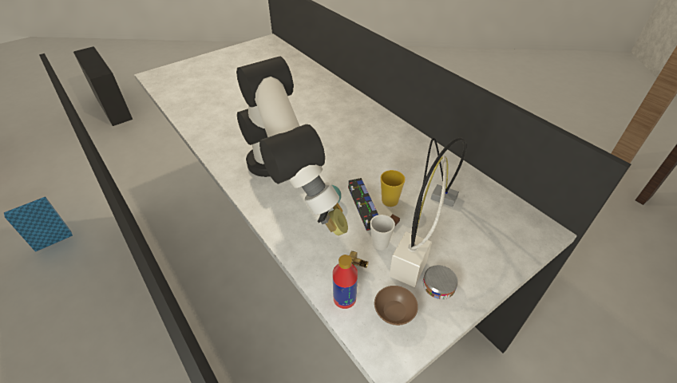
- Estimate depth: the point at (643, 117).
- around 2.31m
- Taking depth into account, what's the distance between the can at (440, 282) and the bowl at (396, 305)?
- around 0.13m
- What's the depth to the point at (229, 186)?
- around 1.31m
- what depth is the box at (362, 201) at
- around 1.21m
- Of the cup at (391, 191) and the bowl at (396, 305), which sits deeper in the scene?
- the cup
